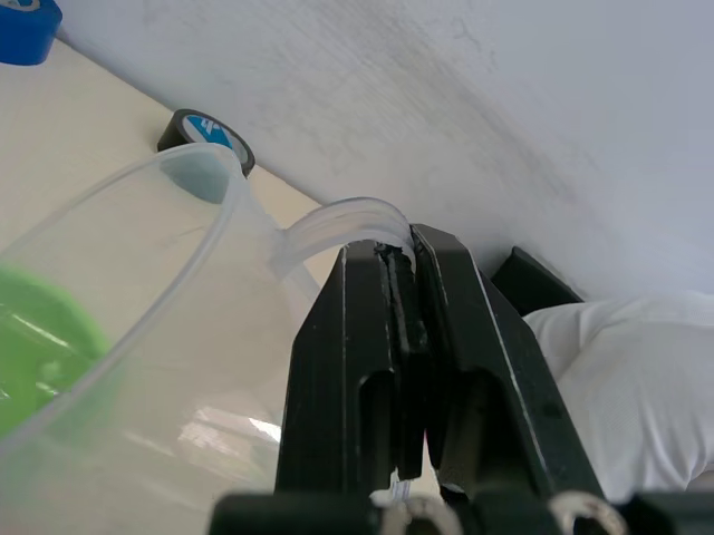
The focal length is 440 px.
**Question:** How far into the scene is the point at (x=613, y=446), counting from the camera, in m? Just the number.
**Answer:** 0.569

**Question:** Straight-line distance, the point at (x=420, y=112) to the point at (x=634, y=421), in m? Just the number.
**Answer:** 0.507

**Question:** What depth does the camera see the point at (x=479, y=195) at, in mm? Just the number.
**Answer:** 738

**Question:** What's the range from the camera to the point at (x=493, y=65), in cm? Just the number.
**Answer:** 60.5

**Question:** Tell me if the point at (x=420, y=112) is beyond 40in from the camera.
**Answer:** No

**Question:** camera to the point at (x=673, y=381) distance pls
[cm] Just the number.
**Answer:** 56.7

